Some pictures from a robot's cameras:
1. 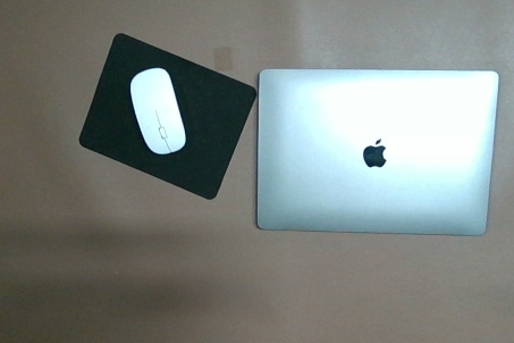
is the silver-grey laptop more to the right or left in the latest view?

right

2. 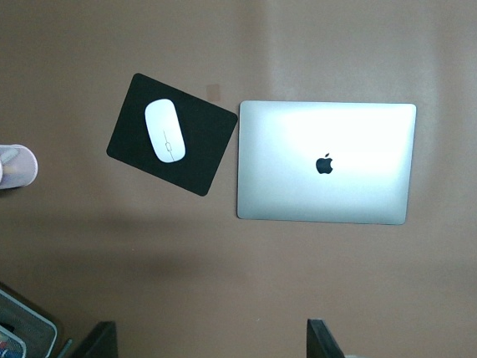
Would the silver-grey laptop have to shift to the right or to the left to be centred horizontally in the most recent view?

left

